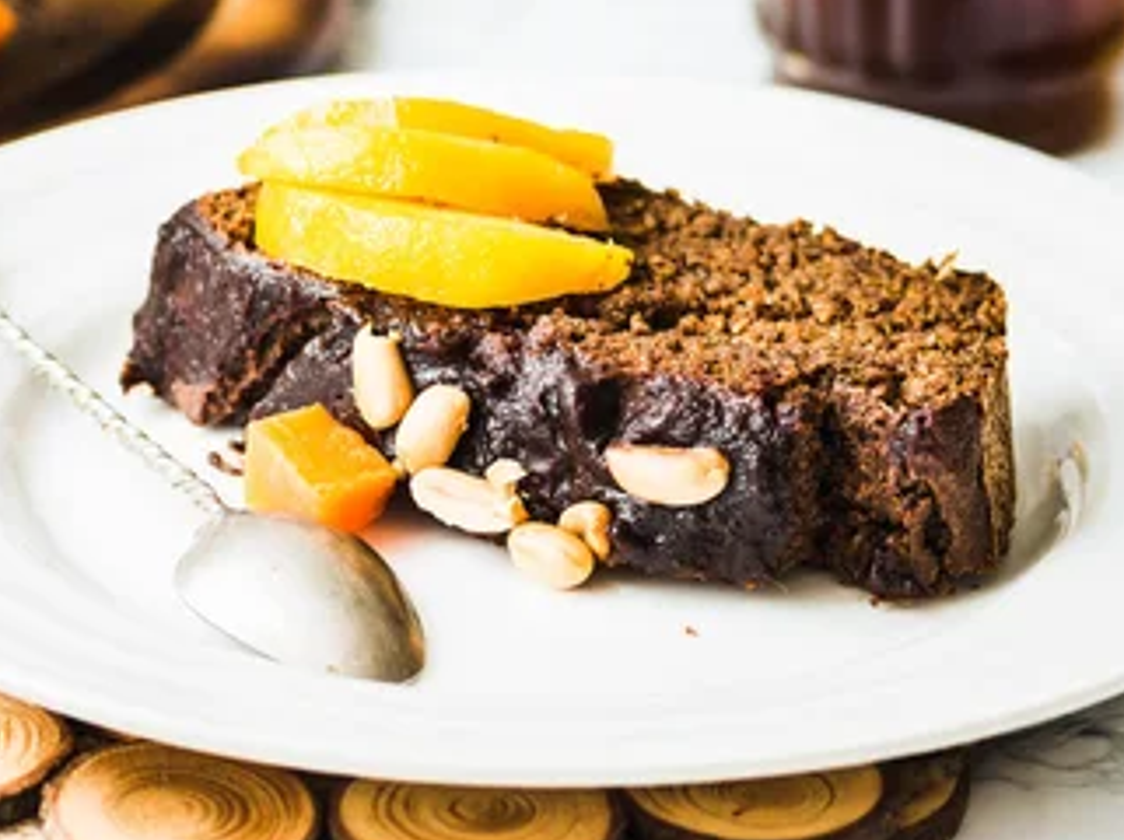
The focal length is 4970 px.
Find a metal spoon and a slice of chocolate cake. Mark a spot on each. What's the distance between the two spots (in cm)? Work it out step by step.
Metal spoon: pixel (232, 544), depth: about 61.6 cm
Slice of chocolate cake: pixel (656, 365), depth: about 62.3 cm
Difference in the image plane: about 5.7 cm
Depth difference = 62.3 - 61.6 = 0.7 cm
Total distance = sqrt(difference in the image plane^2 + depth difference^2) = sqrt(5.7^2 + 0.7^2) = 5.7 cm
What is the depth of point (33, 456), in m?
0.64
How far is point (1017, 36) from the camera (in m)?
0.74
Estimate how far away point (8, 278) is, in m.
0.67
